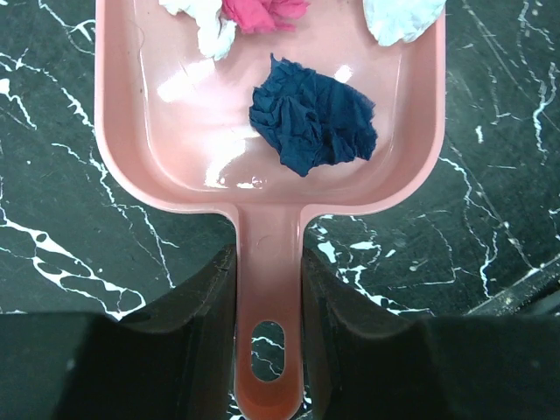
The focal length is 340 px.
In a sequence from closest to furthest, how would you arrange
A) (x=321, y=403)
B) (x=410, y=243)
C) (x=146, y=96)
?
(x=321, y=403)
(x=146, y=96)
(x=410, y=243)

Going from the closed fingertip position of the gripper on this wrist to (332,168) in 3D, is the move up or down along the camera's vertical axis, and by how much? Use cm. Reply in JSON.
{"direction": "up", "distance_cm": 4.0}

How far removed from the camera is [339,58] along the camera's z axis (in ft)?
0.534

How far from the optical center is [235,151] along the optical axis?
0.172m

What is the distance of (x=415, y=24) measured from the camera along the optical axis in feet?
0.473

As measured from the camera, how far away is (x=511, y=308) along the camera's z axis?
0.690 feet

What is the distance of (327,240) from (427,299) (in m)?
0.073

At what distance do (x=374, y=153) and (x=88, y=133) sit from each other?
148mm

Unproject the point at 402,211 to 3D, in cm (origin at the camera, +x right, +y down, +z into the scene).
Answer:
(7.1, -0.1, 18.8)

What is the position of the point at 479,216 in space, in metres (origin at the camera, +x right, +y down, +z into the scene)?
(0.114, 0.002, 0.188)

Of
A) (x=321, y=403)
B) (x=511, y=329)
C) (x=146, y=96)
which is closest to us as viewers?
(x=511, y=329)

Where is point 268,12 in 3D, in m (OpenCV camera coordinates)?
(-0.002, -0.088, 0.150)

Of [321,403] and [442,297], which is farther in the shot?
[442,297]

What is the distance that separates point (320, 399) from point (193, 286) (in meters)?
0.044

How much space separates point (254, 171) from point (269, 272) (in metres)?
0.060

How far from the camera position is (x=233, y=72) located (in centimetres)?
16.5

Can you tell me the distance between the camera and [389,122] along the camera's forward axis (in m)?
0.168

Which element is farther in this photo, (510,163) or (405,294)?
(405,294)

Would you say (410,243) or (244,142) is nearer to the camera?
(244,142)

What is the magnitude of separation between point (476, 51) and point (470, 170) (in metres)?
0.058

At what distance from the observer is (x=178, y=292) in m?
0.092

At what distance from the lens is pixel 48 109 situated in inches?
6.88

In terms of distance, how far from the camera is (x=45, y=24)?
163 millimetres

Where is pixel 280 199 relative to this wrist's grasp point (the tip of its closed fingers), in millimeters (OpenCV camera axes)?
(5, -25, 21)

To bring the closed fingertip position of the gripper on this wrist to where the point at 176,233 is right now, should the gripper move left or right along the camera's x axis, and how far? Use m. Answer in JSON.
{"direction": "left", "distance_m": 0.053}

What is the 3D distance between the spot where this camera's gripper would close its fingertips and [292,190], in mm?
39

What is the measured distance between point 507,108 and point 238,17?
139 millimetres
